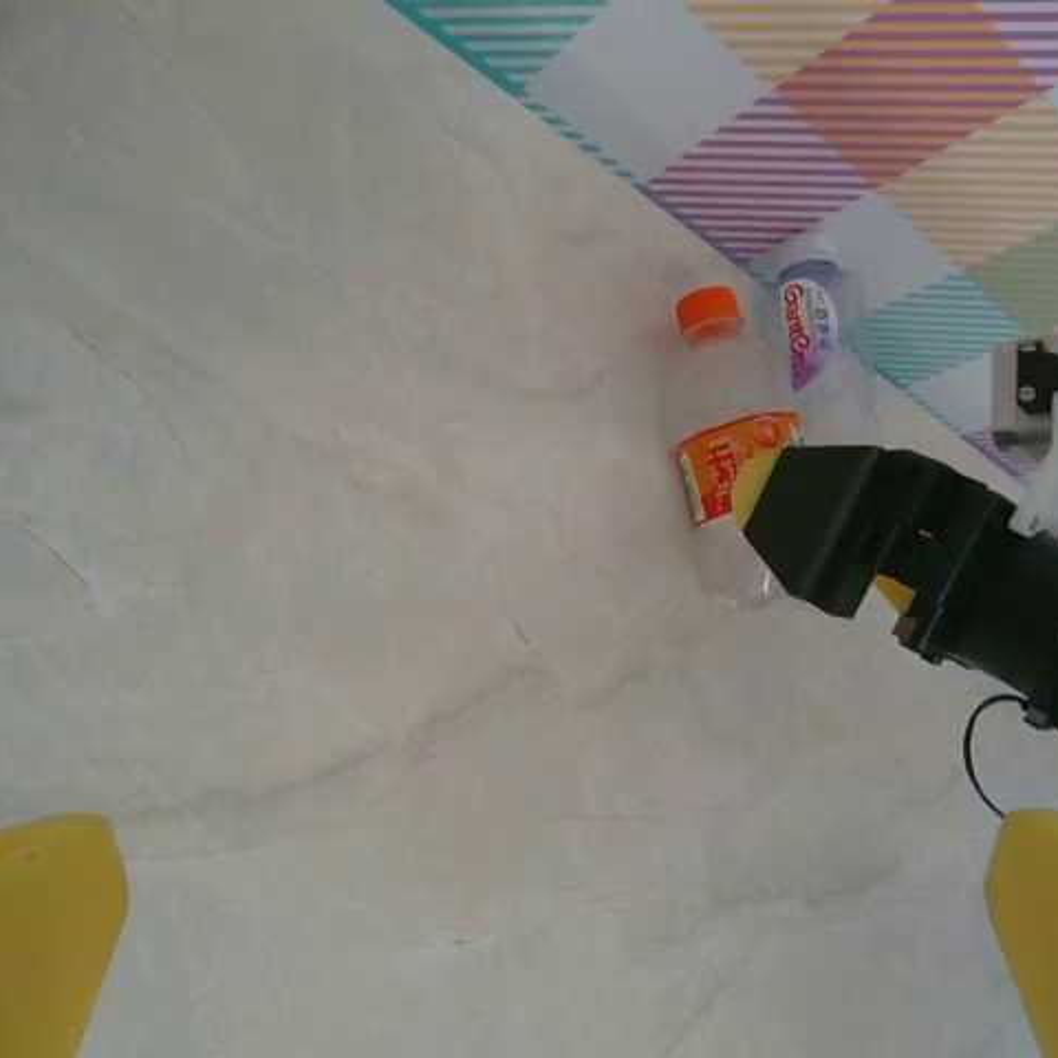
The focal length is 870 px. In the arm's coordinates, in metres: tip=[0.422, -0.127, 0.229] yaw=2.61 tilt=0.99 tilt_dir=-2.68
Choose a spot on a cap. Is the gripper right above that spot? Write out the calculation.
Cap: pixel (704, 307)
Going straight down, the gripper lands at: (83, 836)
Offset right in the image ≈ 0.229 m
Offset up in the image ≈ 0.242 m
Image right, in the arm's axes = (cos(yaw), sin(yaw)) = (cos(2.61), sin(2.61)) = (-0.862, 0.507)
Image up, in the arm's axes = (-sin(yaw), cos(yaw)) = (-0.507, -0.862)
Move = offset right × image right + offset up × image up = 0.229 × (-0.862, 0.507) + 0.242 × (-0.507, -0.862) = (-0.320, -0.093) m
Target = tip + move = (0.422, -0.127) + (-0.320, -0.093) = (0.102, -0.220) m
Length of the move = √((-0.320)² + (-0.093)²) = 0.333 m
Lined up (within 0.02 m)? 0.333 ≥ 0.02, so no
